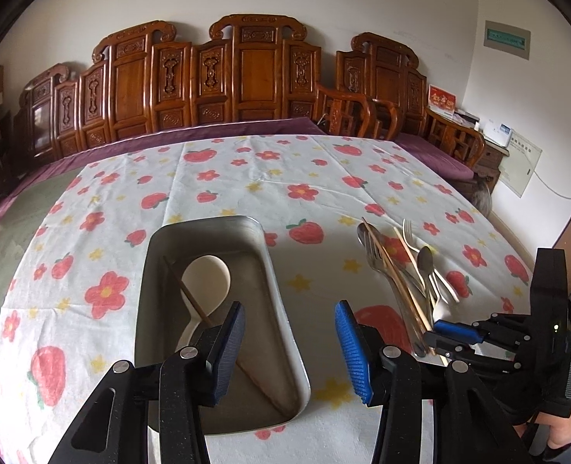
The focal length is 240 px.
Operator: does the spot at (454, 167) sit further than 2 m away from the lens
Write 1 for yes and 0 for no.
Robot: 0
Operator: does the metal tray seen at (277, 294) sit further than 0.47 m away from the lens
Write 1 for yes and 0 for no.
Robot: 0
Operator: does the white spoon seen at (208, 278) sit further than 0.11 m away from the lens
Write 1 for yes and 0 for no.
Robot: 1
Operator: does the spot at (451, 177) sit further than 0.7 m away from the lens
Write 1 for yes and 0 for no.
Robot: 1
Operator: does the spot at (345, 424) sit further than 0.1 m away from the lens
Write 1 for yes and 0 for no.
Robot: 1
Operator: does the spot at (308, 57) sit further than 0.43 m away from the lens
Write 1 for yes and 0 for no.
Robot: 1
Operator: Which is the more distant of the spot at (399, 152) and the spot at (285, 383)?
Robot: spot at (399, 152)
Operator: How far is the spot at (401, 253) from me, looking through this camera, in meters? Number only.
Robot: 0.31
